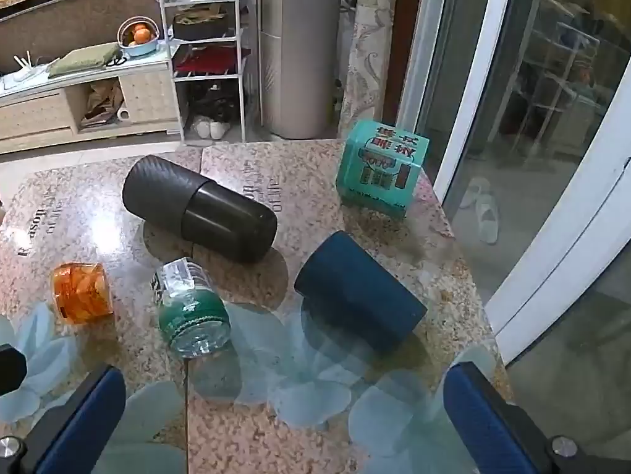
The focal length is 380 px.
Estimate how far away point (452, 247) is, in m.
0.449
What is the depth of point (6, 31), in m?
1.466
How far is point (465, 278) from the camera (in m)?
0.420
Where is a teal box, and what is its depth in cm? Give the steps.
Position in the image: (381, 158)
Edges: (342, 156), (417, 179)
Size in pixels = sqrt((417 - 342)^2 + (179 - 156)^2) = 78 px
Physical size: about 9.0 cm
Depth = focal length * physical size / size in pixels = 380 * 9.0 / 78 = 43.8 cm
